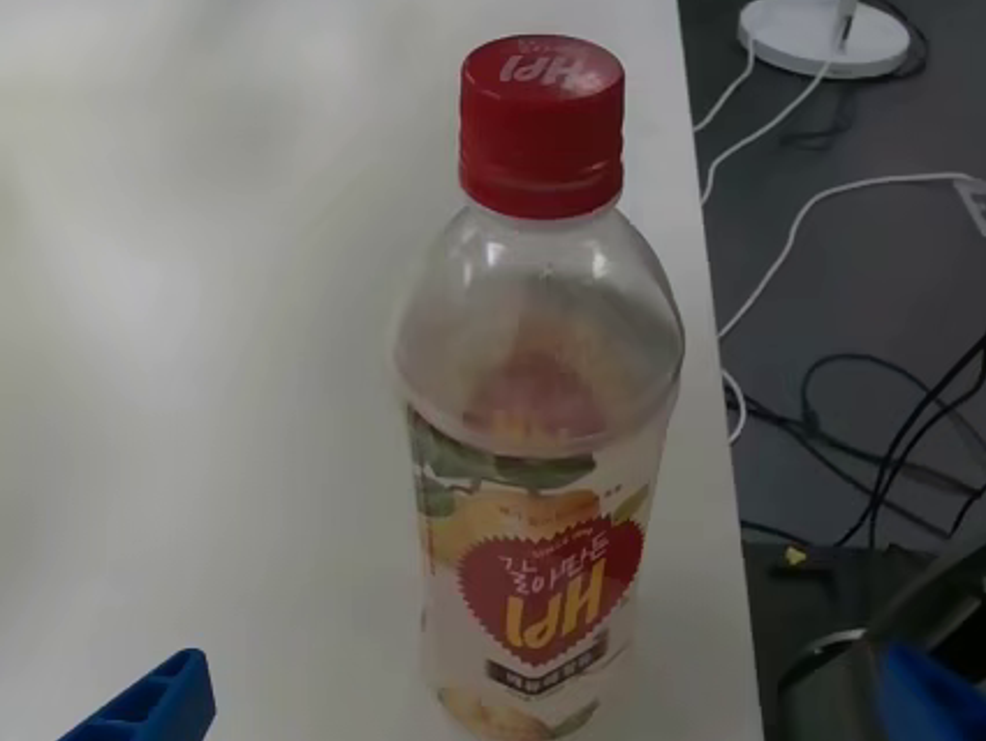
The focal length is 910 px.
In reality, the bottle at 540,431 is 61 millimetres wide.
